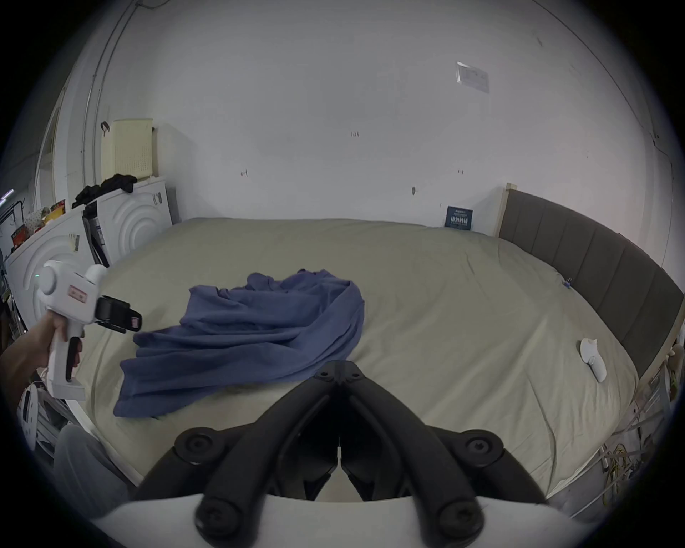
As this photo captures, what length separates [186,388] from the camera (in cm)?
20.8

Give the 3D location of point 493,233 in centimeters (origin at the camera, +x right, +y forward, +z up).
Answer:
(96.4, 105.4, 26.1)

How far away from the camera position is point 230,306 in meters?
0.37

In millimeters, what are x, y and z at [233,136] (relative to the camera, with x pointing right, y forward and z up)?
(-643, 906, 813)

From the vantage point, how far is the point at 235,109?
2.684ft

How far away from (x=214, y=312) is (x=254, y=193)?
95.8 centimetres

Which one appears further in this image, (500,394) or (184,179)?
(184,179)

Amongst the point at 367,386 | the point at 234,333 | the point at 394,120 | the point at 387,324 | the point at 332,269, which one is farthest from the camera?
the point at 394,120

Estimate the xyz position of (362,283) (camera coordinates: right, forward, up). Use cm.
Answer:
(4.7, 49.0, -2.2)

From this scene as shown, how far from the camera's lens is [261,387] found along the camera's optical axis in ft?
0.80

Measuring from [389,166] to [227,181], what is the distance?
96.4 cm

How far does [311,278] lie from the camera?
42.9 centimetres

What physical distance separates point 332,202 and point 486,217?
95.2cm

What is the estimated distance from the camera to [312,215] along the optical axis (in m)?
1.12

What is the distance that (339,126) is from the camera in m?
0.87

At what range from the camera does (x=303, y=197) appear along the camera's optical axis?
1.07 m

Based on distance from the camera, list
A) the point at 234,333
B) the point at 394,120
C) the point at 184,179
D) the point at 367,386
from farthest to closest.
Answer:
the point at 184,179 → the point at 394,120 → the point at 234,333 → the point at 367,386

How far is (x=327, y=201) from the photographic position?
1.08 metres

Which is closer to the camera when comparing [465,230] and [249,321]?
[249,321]

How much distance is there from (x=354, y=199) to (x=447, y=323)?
87.0 cm

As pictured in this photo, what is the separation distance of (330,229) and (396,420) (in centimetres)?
84.3

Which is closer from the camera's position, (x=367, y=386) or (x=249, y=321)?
(x=367, y=386)

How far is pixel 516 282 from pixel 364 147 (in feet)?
3.03
